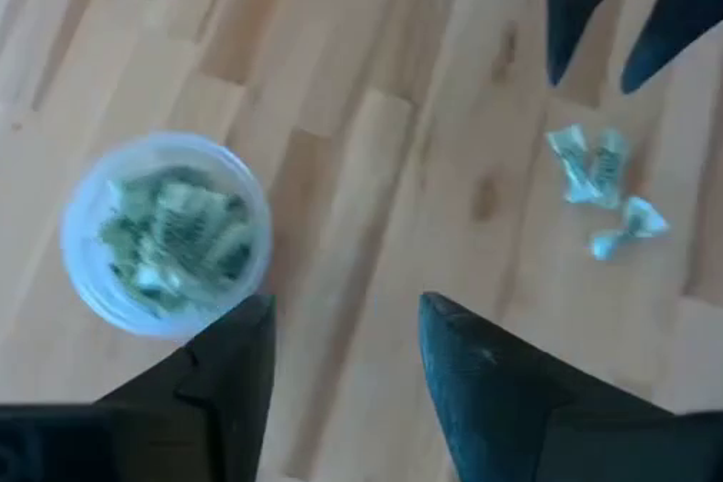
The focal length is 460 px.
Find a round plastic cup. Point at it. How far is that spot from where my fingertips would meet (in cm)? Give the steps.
Where the fingertips would meet: at (354, 317), depth ≈ 11.0 cm
Round plastic cup: at (157, 152), depth ≈ 24.9 cm
Forward = object depth - fingertip depth = 24.9 - 11.0 = 13.9 cm
Right of the fingertips ≈ -9.3 cm
Down from the fingertips ≈ -6.4 cm
Straight-line distance = sqrt(forward^2 + right^2 + down^2) = sqrt(13.9^2 + (-9.3)^2 + (-6.4)^2) = 17.9 cm
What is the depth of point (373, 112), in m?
0.350
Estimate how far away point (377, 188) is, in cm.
34.0
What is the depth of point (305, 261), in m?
0.327
